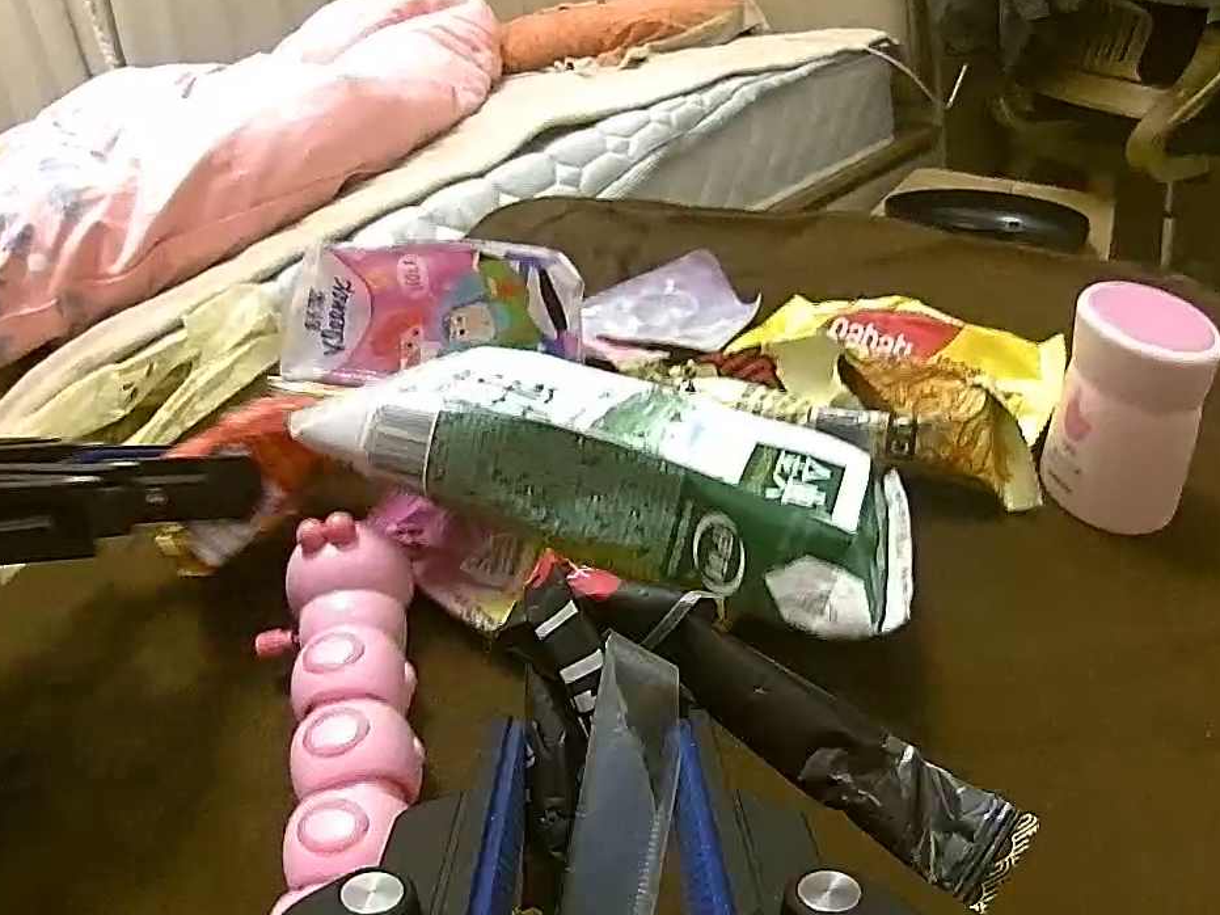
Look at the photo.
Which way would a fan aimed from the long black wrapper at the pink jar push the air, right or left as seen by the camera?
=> right
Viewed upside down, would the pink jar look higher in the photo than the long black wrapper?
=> no
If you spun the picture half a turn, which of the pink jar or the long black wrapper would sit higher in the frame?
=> the long black wrapper
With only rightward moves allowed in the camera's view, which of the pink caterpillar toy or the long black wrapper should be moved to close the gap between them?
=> the pink caterpillar toy
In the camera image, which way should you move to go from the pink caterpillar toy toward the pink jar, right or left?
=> right
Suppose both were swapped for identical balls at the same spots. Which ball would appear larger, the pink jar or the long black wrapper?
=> the long black wrapper
